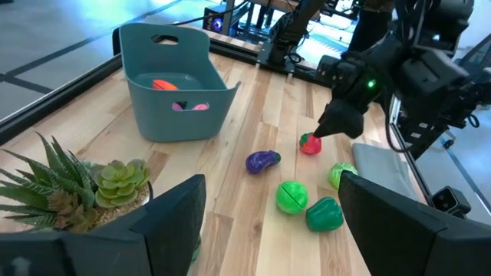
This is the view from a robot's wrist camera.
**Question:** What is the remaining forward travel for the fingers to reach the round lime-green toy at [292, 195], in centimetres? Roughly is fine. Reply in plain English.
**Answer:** The forward distance from the fingertips along the gripper's pointing direction to the round lime-green toy at [292, 195] is 22 cm.

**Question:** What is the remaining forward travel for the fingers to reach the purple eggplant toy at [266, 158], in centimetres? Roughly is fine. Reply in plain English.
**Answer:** The forward distance from the fingertips along the gripper's pointing direction to the purple eggplant toy at [266, 158] is 30 cm.

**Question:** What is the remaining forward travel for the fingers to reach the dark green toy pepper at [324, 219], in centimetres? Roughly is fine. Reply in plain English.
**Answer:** The forward distance from the fingertips along the gripper's pointing direction to the dark green toy pepper at [324, 219] is 21 cm.

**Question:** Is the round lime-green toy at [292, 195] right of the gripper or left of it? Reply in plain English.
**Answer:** From the hand's current position, the round lime-green toy at [292, 195] is to the right.

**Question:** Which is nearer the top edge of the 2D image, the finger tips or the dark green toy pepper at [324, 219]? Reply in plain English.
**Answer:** The finger tips are nearer the top of the 2D image than the dark green toy pepper at [324, 219].

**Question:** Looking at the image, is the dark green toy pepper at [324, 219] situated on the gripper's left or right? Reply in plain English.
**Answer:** The side of the gripper that the dark green toy pepper at [324, 219] is on is the right.

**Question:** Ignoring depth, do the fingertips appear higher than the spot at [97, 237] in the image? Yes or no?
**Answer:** Yes.

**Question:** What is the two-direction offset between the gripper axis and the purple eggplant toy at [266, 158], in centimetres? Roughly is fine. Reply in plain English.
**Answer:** The alignment correction needed for the purple eggplant toy at [266, 158] in the tool frame is 2 cm to the right and 12 cm down.

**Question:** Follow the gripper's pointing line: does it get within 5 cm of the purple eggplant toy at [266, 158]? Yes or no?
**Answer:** no

